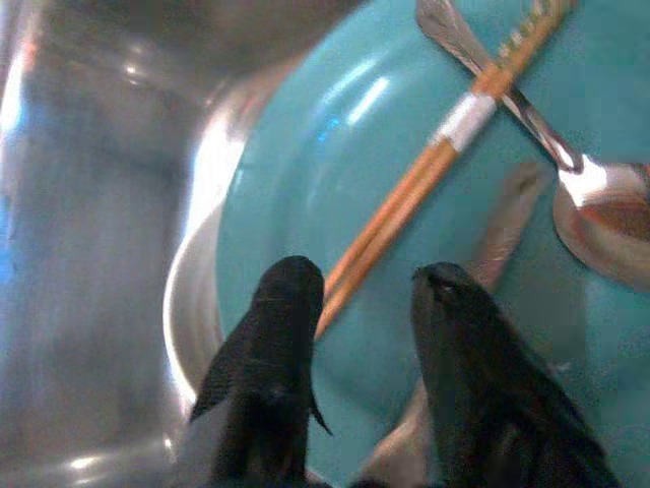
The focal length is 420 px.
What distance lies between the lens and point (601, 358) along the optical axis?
106 millimetres

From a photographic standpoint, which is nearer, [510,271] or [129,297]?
[510,271]

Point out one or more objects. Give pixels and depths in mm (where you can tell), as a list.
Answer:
- metal spoon (599, 198)
- plate (335, 153): 186 mm

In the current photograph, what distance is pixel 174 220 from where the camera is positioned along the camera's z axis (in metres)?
0.32

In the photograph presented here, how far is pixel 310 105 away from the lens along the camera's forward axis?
18.8cm

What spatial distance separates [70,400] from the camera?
0.875 feet

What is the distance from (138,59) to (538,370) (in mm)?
298

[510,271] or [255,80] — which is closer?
[510,271]

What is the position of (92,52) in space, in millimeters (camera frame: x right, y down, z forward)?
(-149, -125, 256)

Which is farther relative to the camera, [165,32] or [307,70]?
[165,32]

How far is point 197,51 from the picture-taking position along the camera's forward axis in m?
0.28

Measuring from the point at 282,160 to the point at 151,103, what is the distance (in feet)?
0.52

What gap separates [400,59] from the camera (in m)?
0.17

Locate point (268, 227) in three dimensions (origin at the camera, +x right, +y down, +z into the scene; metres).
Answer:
(-0.028, -0.010, 0.190)

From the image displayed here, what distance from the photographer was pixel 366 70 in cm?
17.8

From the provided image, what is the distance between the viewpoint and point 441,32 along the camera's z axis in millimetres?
157

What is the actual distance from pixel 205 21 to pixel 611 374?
28.2cm

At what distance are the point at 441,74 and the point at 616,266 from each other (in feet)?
0.31
